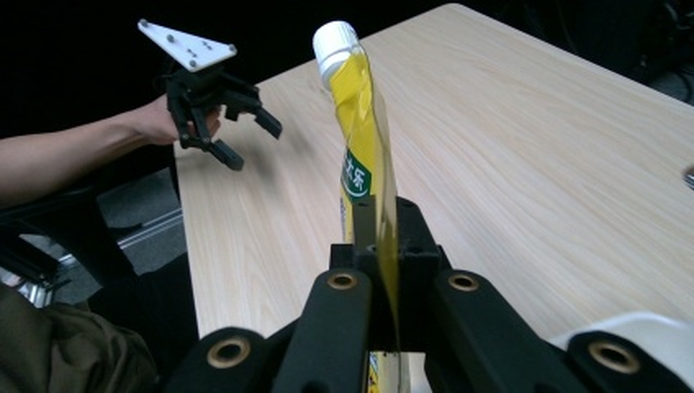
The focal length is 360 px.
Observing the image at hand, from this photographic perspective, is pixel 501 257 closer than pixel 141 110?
Yes

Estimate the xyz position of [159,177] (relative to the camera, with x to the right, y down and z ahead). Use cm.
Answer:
(-85.3, -8.5, 161.8)

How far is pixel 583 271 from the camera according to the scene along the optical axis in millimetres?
313

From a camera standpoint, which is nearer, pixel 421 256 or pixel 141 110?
pixel 421 256

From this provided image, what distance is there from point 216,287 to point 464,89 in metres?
0.43

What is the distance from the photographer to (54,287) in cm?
136.5

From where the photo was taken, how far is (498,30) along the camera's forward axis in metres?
0.60

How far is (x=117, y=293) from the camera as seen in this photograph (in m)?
0.52

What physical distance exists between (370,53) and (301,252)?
42.5cm

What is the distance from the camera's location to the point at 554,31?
133.8 cm

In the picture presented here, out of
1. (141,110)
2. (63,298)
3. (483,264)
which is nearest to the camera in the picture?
(483,264)

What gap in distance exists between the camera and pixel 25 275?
1.30 m

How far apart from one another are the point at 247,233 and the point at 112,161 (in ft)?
0.81

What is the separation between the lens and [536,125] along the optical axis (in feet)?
1.45

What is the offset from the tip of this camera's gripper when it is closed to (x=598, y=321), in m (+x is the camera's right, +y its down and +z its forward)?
(0.194, 0.095, 0.172)

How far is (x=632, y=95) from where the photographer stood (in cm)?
43.7

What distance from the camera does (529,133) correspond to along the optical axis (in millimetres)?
434

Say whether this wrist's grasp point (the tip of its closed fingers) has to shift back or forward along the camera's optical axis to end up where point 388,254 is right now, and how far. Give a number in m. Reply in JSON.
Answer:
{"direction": "back", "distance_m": 0.035}

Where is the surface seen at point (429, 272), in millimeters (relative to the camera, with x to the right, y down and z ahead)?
(18, 16, 76)

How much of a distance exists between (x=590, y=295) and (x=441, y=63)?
41.4 centimetres

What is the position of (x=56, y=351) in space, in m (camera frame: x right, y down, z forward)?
(-0.327, 0.175, 0.398)

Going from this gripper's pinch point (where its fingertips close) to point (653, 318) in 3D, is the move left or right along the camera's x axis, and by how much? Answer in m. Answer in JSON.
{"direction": "right", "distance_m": 0.193}

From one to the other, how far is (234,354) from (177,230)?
58.87 inches

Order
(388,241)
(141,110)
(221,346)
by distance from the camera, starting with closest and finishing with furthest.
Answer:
(221,346), (388,241), (141,110)

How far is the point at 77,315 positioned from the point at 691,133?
77.8cm

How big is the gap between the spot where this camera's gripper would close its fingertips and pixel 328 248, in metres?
0.28

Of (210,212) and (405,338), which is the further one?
(210,212)
